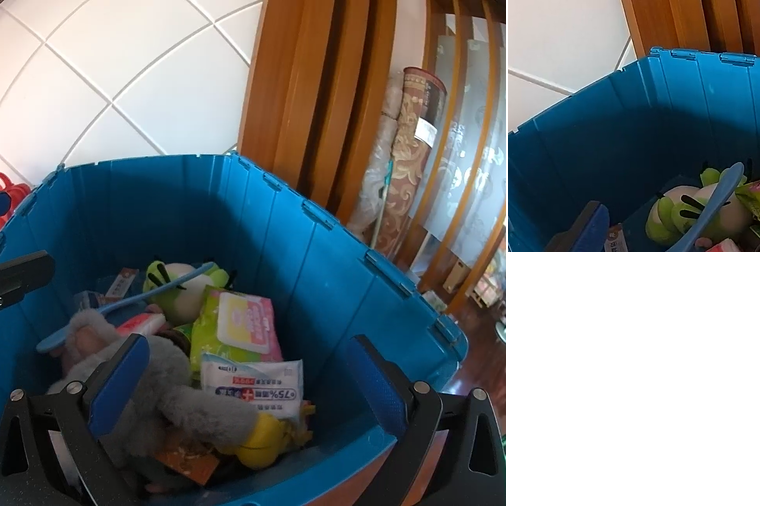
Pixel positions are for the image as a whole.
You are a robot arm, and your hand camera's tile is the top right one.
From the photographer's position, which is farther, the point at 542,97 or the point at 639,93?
the point at 542,97

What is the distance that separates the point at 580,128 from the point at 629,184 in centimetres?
16.0

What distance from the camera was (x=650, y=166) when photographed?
600 millimetres

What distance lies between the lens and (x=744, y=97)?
410mm

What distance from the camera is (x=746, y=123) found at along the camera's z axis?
42.8cm

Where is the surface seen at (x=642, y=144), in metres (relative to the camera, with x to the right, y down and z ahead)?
(0.018, 0.039, 0.584)

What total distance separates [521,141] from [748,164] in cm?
39.2

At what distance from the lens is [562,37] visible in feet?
2.410

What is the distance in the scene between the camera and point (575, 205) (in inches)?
20.45

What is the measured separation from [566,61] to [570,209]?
420mm

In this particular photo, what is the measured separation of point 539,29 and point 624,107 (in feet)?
1.168

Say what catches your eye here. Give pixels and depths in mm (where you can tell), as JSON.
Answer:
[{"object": "bin", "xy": [590, 141], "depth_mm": 522}, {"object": "green plush", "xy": [685, 210]}]

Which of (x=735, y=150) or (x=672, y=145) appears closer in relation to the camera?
(x=735, y=150)

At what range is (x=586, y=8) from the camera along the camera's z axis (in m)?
0.738

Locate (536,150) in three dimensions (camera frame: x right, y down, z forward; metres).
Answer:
(-0.173, 0.042, 0.469)

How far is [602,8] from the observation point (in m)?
0.759

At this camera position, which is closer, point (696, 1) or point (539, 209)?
point (539, 209)

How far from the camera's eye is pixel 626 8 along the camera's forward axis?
2.376 feet
